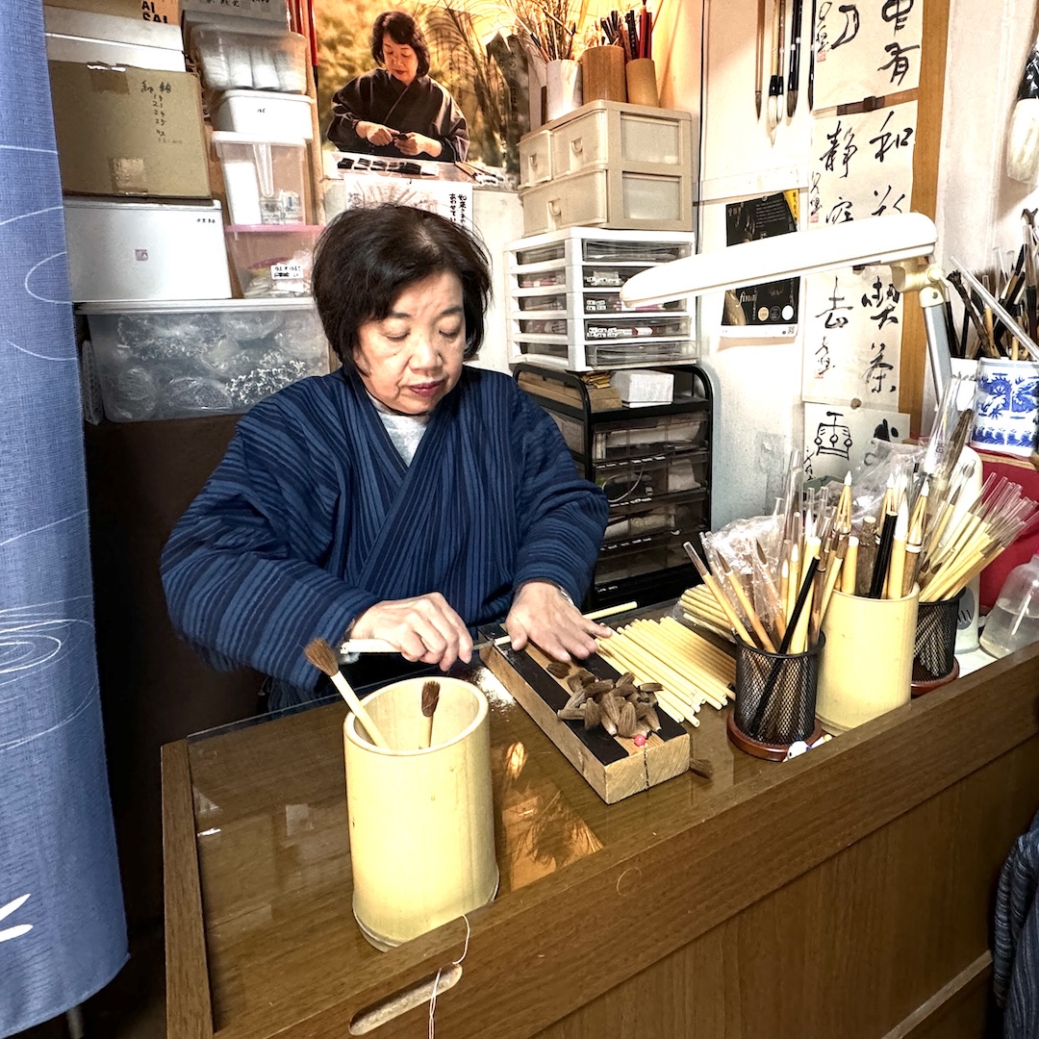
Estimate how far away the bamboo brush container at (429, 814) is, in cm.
62.4
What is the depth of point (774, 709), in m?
0.875
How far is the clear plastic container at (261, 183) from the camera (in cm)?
206.8
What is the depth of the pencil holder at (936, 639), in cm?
105.3
